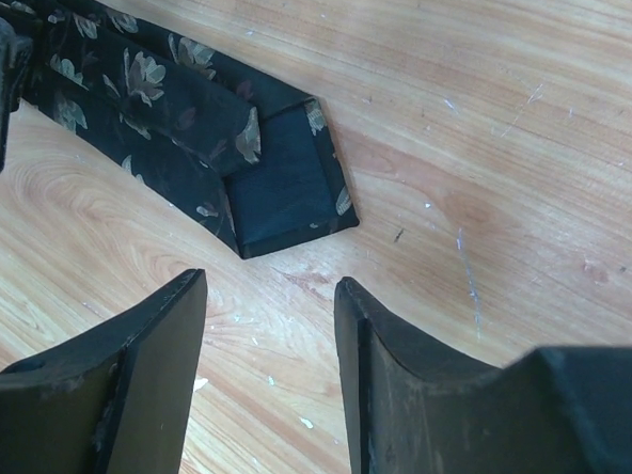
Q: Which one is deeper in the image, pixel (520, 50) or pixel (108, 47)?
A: pixel (108, 47)
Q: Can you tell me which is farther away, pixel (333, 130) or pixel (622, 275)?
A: pixel (333, 130)
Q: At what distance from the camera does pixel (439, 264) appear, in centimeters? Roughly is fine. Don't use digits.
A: nineteen centimetres
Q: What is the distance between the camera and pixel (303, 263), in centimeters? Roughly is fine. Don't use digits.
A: twenty-one centimetres
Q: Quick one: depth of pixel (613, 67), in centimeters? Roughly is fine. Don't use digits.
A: sixteen centimetres
